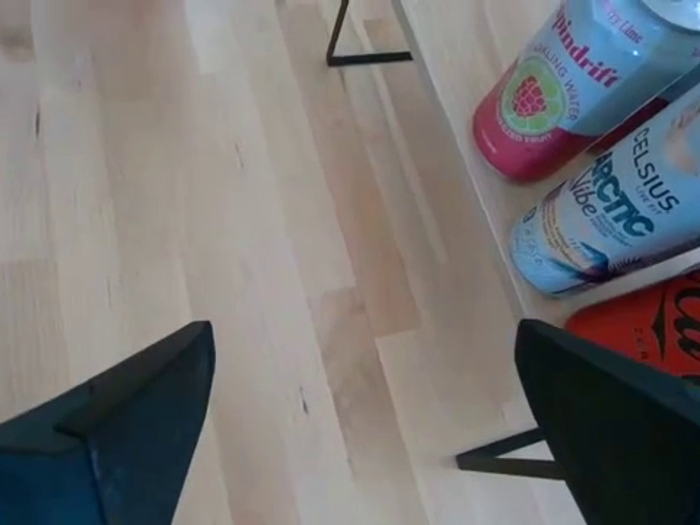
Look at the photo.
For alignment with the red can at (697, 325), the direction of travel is right.
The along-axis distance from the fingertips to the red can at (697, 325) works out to 6.8 centimeters.
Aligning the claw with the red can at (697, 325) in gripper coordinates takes 13.7 centimeters to the right and 3.2 centimeters down.
